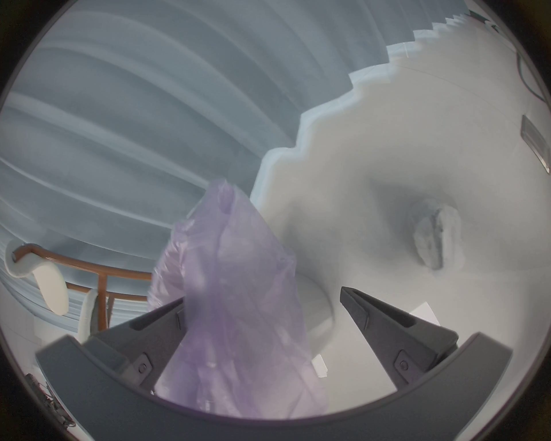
Which one is more distant from the lens: the surface at 393,151 or the surface at 201,157?

surface at 201,157

which is nearer, the surface at 370,290 or the surface at 285,125

surface at 370,290

Estimate the distance from the camera to the surface at 269,219. Report lengths in cm. Just the number.

41.0

I'm trying to tell which is farther from the camera, the surface at 367,284 or the surface at 267,120.

surface at 267,120

